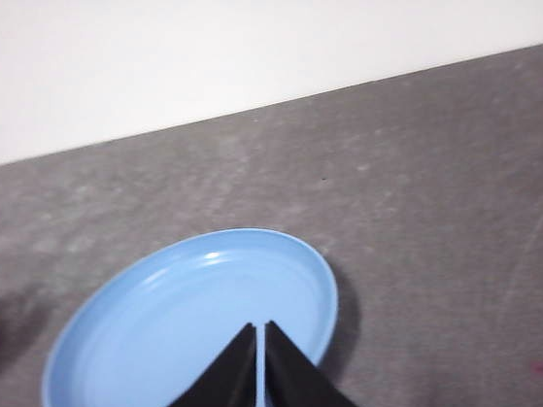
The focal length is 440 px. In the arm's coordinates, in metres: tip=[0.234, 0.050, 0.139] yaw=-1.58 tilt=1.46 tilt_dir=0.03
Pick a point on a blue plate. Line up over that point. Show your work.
Blue plate: at (183, 331)
Going straight down, the gripper lands: below the picture
Error right in the picture ~ -0.096 m
Error up in the picture ~ 0.155 m
Picture right, in the arm's axes = (cos(yaw), sin(yaw)) = (cos(-1.58), sin(-1.58)) = (-0.009, -1.000)
Picture up, in the arm's axes = (-sin(yaw), cos(yaw)) = (1.000, -0.009)
Move = error right * picture right + error up * picture up = -0.096 * (-0.009, -1.000) + 0.155 * (1.000, -0.009) = (0.156, 0.095) m
Goal = tip + move = (0.234, 0.050) + (0.156, 0.095) = (0.390, 0.145) m
Distance to move = sqrt(0.156**2 + 0.095**2) = 0.183 m
Lined up to begin with (within 0.02 m)? 0.183 >= 0.02, so no
